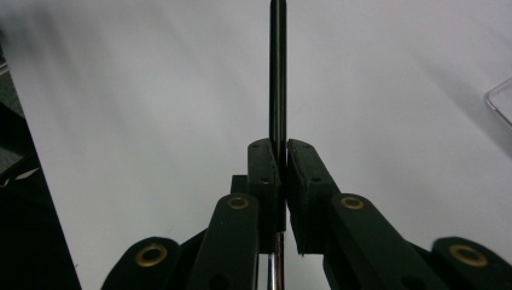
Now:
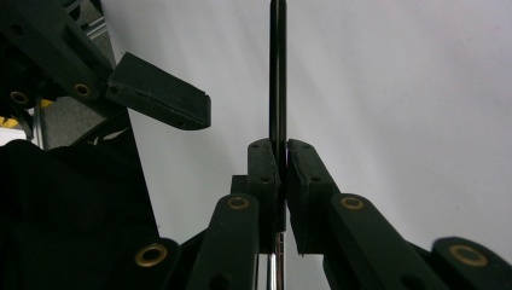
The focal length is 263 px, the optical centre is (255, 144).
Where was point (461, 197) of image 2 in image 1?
[357, 188]
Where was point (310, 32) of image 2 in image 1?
[218, 53]
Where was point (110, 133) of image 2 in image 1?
[23, 173]
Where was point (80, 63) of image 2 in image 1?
moved
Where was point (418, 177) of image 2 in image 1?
hidden
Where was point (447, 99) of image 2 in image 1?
[337, 104]
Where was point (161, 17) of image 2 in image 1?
[68, 46]
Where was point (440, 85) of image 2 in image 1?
[330, 92]
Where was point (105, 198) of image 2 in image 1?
[15, 246]
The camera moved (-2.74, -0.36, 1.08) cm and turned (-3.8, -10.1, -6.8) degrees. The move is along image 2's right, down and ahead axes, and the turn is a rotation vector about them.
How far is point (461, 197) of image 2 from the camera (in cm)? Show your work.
Same point in image 1: (357, 188)
Lens distortion: small
With the camera's turn undone = (357, 188) rotated by (3.8, 10.1, 6.8) degrees = (408, 189)
Parallax in x = 408 - 461 = -53 px
Pixels from centre = 408 - 255 = 153 px
Depth = (focal length × move right - pixels from centre × move ahead) / parallax = (263 × (-2.74) - 153 × 1.08) / (-53) = (-720.62 - 165.24) / (-53) = -885.86 / (-53) = 16.7 cm
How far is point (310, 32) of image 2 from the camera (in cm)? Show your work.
Same point in image 1: (218, 53)
Lens distortion: small
With the camera's turn undone = (218, 53) rotated by (3.8, 10.1, 6.8) degrees = (276, 32)
Parallax in x = 276 - 310 = -34 px
Pixels from centre = 276 - 255 = 21 px
Depth = (focal length × move right - pixels from centre × move ahead) / parallax = (263 × (-2.74) - 21 × 1.08) / (-34) = (-720.62 - 22.68) / (-34) = -743.3 / (-34) = 21.9 cm
